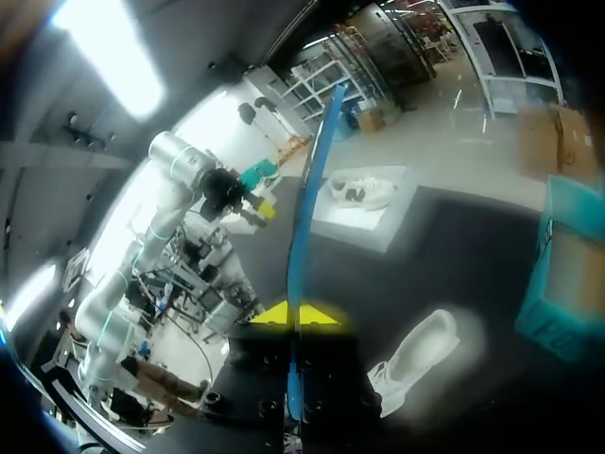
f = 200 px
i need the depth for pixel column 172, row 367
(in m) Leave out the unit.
2.24

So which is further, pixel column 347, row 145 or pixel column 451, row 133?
pixel column 347, row 145

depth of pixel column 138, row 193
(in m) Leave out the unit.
3.24

